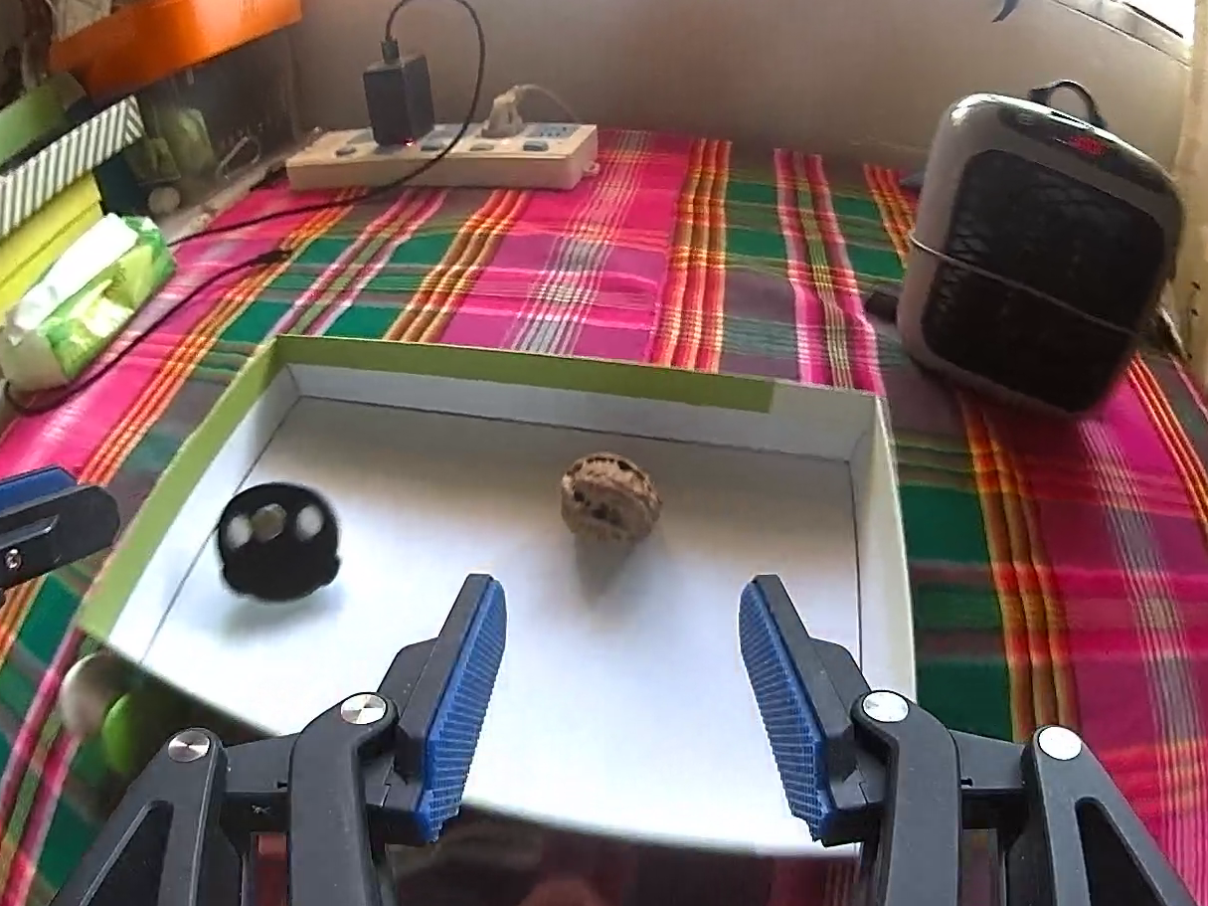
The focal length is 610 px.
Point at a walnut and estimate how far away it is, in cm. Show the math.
Location: (609, 506)
Edges: (560, 492), (660, 501)
Apparent size = √((660 − 560)² + (501 − 492)²) = 100 px
True size ≈ 3.1 cm
Depth = focal length × true size ÷ apparent size = 610 × 3.1 ÷ 100 = 18.9 cm
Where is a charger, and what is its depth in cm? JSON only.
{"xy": [400, 101], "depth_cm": 38.8}
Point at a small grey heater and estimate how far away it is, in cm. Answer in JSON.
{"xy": [1040, 268], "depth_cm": 19.3}
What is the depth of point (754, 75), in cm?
44.7
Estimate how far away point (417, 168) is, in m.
0.400
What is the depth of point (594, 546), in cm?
19.7
